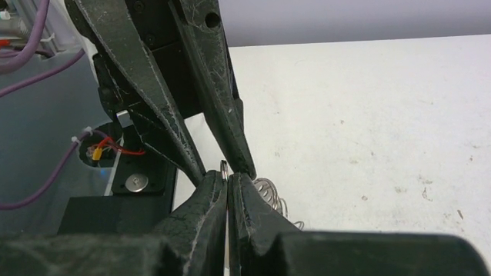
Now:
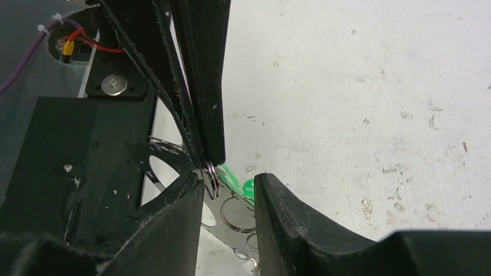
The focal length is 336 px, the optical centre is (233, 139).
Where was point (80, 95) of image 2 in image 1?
[106, 194]
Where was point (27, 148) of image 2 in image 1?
hidden
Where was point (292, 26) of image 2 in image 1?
[288, 122]
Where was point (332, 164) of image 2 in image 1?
hidden
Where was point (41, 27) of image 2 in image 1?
[74, 138]
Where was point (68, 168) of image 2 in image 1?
hidden
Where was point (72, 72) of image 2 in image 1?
[99, 175]
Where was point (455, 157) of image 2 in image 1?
[452, 224]
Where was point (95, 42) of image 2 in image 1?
[120, 147]
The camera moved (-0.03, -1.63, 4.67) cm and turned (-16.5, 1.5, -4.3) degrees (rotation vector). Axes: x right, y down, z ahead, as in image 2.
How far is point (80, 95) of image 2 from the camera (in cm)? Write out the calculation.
Same point in image 1: (106, 194)
Lens distortion: small
Corrected for the turn = (106, 194) rotated by (16.5, -1.5, 4.3) degrees = (96, 87)
Shift in x = 96 - 80 = 16 px
Pixels from centre = 96 - 233 = -137 px
Depth = (focal length × move right - pixels from centre × move ahead) / shift = (336 × (-0.03) - (-137) × 4.67) / 16 = (-10.08 - (-639.79)) / 16 = 629.71 / 16 = 39.4 cm
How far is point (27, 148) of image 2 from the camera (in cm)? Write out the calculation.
Same point in image 1: hidden, so can't triangulate
Estimated depth ≈ 35.4 cm
